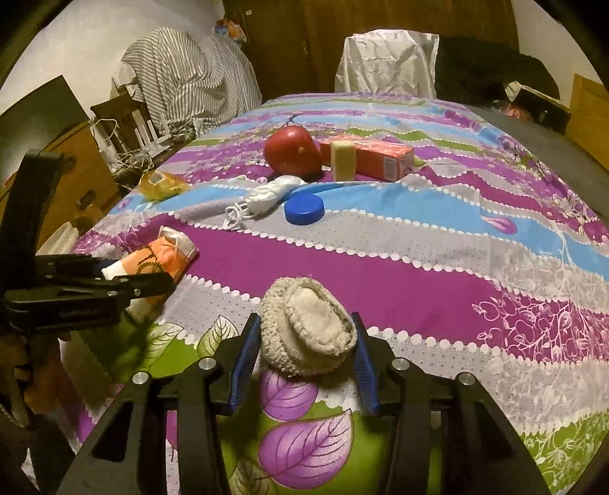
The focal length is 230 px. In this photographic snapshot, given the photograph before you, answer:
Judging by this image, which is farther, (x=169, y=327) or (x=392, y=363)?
(x=169, y=327)

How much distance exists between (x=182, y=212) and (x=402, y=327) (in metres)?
0.236

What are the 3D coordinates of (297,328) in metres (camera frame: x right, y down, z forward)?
(-0.003, 0.028, 0.096)

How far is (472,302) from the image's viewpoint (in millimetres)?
125

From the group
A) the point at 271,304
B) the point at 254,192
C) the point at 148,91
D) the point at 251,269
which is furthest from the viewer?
the point at 148,91

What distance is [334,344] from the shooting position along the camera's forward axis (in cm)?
9.6

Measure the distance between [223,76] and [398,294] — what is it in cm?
188.2

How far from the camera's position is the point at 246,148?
0.411m

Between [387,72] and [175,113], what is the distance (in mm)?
1285

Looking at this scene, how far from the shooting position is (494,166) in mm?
279

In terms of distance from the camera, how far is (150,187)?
29.7 cm

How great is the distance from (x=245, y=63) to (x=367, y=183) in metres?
2.251

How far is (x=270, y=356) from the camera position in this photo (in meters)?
0.105

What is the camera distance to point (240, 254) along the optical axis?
0.189 m

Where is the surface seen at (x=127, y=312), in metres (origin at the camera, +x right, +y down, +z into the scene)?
(-0.148, 0.043, 0.151)

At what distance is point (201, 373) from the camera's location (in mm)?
68

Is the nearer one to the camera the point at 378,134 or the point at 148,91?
the point at 378,134

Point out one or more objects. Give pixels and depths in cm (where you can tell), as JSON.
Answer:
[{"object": "wooden dresser", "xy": [65, 183]}, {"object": "cream knitted ball", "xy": [308, 328], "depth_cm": 9.7}]
